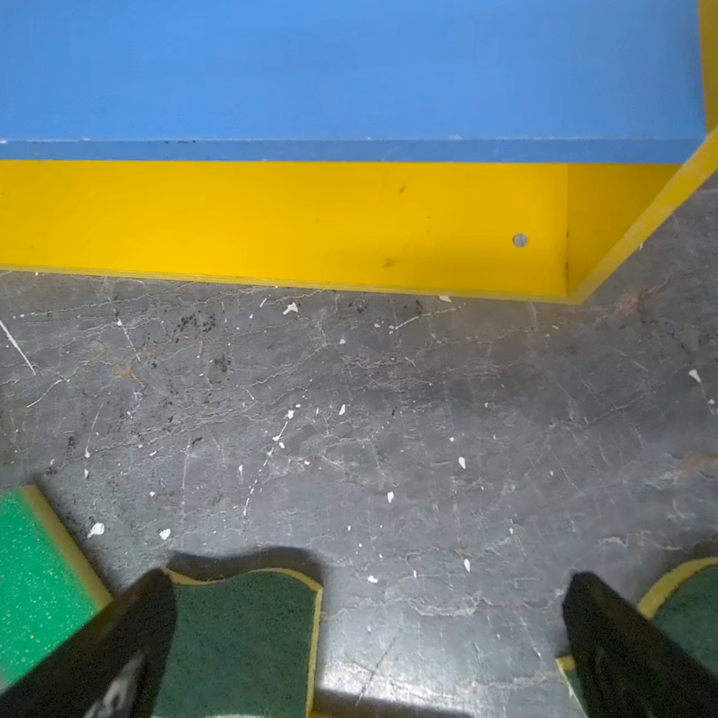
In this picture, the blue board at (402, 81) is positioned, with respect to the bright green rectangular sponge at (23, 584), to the right.
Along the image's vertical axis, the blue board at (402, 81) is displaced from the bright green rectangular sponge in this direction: up.
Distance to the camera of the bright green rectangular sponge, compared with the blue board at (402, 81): farther.
